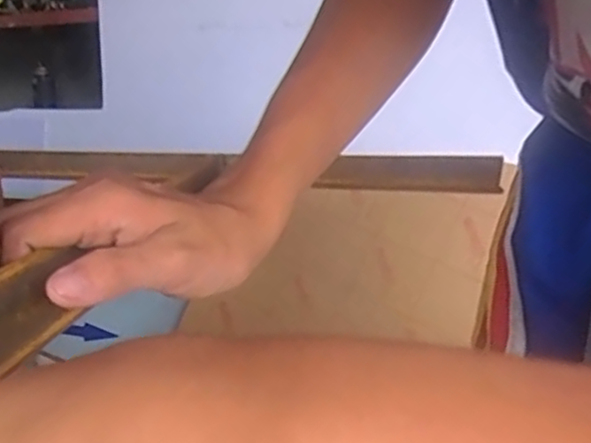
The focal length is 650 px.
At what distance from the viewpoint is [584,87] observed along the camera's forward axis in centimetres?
30.6

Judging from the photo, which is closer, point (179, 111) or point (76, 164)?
point (76, 164)

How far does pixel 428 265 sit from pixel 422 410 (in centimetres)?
103.9

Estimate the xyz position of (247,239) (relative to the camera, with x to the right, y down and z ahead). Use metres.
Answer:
(-0.023, 0.008, 0.298)

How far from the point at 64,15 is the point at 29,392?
4.420 ft

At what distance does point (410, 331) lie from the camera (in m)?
1.106

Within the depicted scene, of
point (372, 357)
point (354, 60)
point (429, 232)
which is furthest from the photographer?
point (429, 232)

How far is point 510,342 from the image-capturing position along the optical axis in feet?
1.518

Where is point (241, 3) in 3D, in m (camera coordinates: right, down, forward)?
(-0.106, -0.399, 1.215)

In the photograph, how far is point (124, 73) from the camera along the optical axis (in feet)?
3.944

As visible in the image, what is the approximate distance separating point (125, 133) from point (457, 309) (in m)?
0.662

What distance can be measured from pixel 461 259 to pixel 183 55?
23.49 inches

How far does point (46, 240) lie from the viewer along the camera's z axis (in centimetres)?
24.8

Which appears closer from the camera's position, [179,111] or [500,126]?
[500,126]

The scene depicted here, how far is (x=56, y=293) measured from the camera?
0.228 m

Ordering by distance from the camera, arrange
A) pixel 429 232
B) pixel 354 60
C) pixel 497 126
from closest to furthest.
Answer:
pixel 354 60
pixel 497 126
pixel 429 232

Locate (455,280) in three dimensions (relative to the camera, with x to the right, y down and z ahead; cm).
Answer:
(24.2, 9.6, 110.9)

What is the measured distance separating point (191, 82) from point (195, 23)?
0.348ft

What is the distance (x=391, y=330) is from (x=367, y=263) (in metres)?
0.114

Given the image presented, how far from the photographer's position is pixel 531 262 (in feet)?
1.481

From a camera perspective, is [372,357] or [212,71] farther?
[212,71]

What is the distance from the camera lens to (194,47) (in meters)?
1.192

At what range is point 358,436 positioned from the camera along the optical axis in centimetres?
8.8
